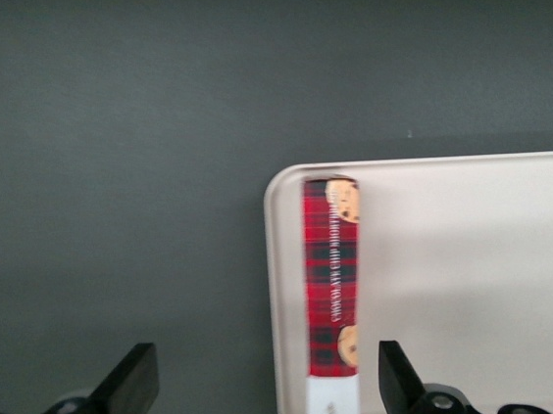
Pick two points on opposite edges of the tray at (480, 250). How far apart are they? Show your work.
Physical size ≈ 20.6 cm
Edges: (433, 159), (444, 382)
Size in pixels = √((444 − 433)² + (382 − 159)²) = 223 px
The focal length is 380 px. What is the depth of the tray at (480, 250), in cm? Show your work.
Distance = focal length × physical size / size in pixels = 380 × 20.6 / 223 = 35.1 cm
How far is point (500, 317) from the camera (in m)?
0.343
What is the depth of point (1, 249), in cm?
32.6
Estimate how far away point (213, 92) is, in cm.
31.8
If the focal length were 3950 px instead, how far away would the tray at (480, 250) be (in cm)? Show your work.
Distance = focal length × physical size / size in pixels = 3950 × 20.6 / 223 = 364.9 cm
